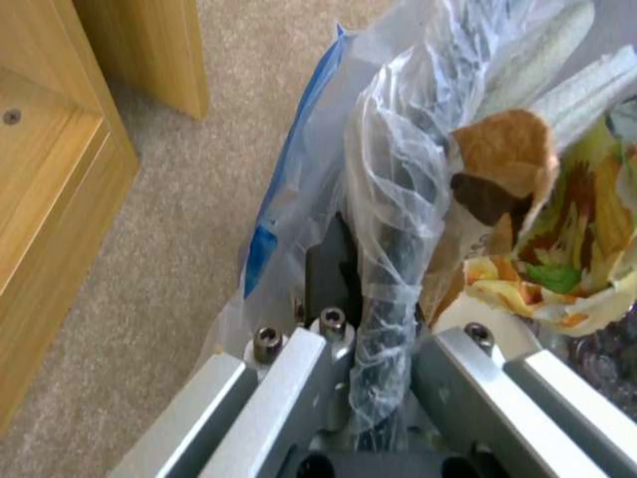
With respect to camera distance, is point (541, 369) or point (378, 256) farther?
point (378, 256)

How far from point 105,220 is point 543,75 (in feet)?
1.378

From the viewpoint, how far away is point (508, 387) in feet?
0.252

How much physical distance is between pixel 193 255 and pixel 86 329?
12.6 centimetres

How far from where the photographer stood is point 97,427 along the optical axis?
0.325m

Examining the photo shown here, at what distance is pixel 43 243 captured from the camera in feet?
0.957

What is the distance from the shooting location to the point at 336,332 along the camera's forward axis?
0.105 metres

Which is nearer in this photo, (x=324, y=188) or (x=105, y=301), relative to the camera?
(x=324, y=188)

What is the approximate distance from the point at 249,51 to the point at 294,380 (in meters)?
0.504

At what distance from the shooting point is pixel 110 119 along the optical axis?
0.335 meters

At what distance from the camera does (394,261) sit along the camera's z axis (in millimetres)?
101

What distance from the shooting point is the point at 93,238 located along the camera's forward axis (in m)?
0.362

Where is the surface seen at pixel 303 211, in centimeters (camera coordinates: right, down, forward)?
(-0.6, -1.1, 15.5)

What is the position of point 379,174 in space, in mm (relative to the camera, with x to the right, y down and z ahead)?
(20, -16, 104)

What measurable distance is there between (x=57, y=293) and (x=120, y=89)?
0.754ft

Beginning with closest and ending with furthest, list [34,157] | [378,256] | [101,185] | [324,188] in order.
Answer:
[378,256]
[324,188]
[34,157]
[101,185]

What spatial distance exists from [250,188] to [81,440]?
27.7cm

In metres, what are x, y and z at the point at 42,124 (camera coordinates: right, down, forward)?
(-0.268, -0.086, 0.312)

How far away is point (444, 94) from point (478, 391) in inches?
2.55

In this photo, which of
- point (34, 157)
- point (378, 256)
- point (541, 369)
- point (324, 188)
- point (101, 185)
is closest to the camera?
point (541, 369)

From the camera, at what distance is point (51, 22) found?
25.4 centimetres

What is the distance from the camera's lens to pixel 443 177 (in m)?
0.099

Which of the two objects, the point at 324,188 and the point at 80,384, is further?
the point at 80,384
